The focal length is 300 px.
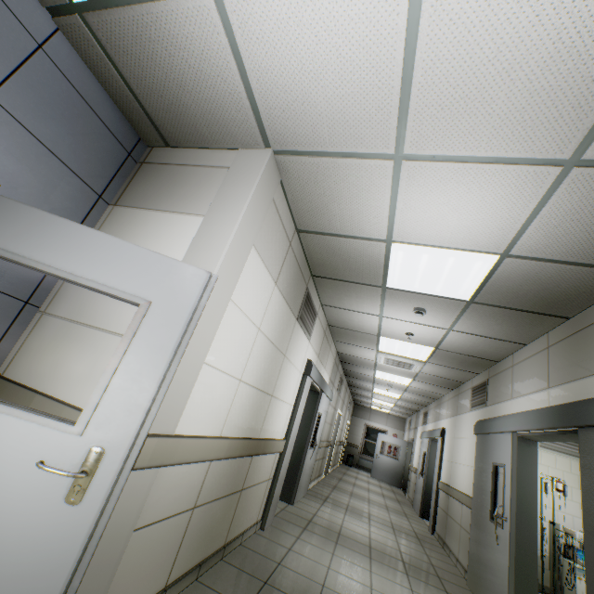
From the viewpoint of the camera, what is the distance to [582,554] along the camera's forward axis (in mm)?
4988

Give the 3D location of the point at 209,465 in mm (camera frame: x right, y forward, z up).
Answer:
(-712, 2410, -1367)

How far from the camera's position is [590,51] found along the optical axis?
1.33 metres

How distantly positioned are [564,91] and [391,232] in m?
1.49

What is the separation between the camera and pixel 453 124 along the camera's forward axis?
70.3 inches

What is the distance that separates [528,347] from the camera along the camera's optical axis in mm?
4090

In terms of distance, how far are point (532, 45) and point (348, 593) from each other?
4618mm

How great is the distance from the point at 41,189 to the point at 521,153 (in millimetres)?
3148

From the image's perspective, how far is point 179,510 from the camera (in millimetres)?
2119

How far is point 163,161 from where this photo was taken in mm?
2643

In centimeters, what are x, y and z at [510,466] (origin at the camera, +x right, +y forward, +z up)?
(272, 378, -215)

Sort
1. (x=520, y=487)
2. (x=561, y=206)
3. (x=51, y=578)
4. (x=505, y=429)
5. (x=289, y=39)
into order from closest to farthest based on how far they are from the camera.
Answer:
(x=51, y=578) < (x=289, y=39) < (x=561, y=206) < (x=520, y=487) < (x=505, y=429)

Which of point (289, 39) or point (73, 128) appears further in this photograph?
point (73, 128)

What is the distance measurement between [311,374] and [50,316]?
137 inches

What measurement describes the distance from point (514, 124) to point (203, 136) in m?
2.18

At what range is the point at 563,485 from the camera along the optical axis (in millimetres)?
4234

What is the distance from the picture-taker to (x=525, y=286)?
2965 millimetres

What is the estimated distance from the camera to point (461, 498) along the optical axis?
5.40 meters

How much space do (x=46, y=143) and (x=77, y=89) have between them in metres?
0.48

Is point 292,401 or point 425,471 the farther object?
point 425,471

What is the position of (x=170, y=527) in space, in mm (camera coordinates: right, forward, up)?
(-874, 2049, -1591)

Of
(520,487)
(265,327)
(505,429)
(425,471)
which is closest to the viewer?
(265,327)
